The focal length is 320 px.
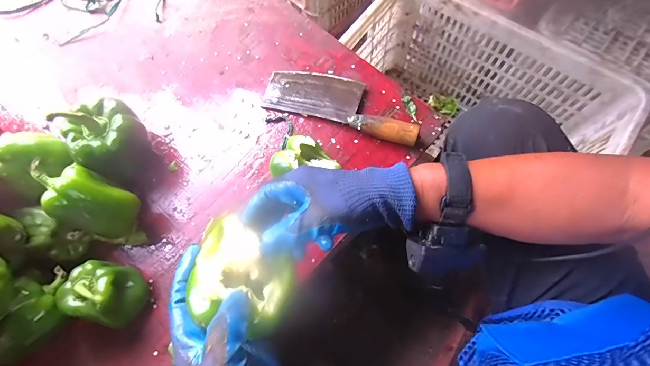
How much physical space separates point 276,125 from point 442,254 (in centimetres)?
31.2

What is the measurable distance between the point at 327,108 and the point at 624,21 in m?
0.606

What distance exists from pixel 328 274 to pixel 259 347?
0.493 metres

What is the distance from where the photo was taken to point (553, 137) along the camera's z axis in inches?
13.55

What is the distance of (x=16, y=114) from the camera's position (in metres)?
0.521

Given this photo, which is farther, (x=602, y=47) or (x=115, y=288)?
(x=602, y=47)

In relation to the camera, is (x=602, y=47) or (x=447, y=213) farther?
(x=602, y=47)

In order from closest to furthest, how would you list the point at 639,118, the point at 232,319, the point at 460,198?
the point at 232,319 → the point at 460,198 → the point at 639,118

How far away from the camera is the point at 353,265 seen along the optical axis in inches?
31.22

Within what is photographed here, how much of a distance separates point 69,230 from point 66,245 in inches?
0.88

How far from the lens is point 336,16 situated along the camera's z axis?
90.4 cm

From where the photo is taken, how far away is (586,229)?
28.7 cm

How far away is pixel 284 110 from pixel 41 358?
44.5cm

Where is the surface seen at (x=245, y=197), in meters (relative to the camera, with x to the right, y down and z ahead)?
(-0.113, 0.021, 0.464)

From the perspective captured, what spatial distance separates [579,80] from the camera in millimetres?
623

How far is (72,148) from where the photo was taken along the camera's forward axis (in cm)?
39.5

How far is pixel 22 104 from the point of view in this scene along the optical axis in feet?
1.733

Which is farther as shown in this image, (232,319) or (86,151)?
(86,151)

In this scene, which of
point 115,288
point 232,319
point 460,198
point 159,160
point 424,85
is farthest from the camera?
point 424,85

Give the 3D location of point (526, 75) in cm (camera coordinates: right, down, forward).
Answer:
(42.5, -22.6, 68.2)

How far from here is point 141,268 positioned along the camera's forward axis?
43.6 centimetres

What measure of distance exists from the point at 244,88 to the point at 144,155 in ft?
0.596

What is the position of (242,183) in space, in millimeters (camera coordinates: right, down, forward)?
(-120, 0, 472)
